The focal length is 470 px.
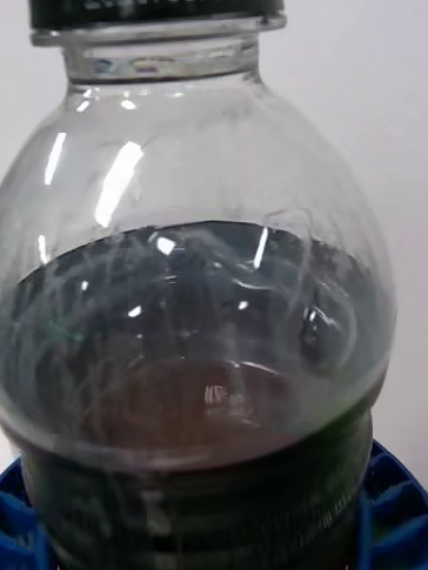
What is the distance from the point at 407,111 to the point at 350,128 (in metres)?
0.031

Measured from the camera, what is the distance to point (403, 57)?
0.216m

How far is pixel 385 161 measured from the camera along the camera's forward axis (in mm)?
238

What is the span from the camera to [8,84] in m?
0.551

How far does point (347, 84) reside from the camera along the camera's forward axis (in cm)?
24.0

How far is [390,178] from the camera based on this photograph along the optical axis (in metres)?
0.239

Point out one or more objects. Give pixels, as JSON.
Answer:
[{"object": "bottle", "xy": [186, 377]}]

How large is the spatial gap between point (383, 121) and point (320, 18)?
6.5 centimetres

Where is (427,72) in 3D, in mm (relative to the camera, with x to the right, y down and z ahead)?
(97, -97, 211)

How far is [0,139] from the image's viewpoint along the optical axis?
0.625 metres

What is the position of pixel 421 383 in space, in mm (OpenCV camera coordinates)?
(116, 55, 262)

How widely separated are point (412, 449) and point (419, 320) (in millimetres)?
85

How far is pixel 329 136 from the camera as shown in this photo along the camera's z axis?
10.14 inches

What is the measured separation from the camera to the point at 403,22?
21.2 cm
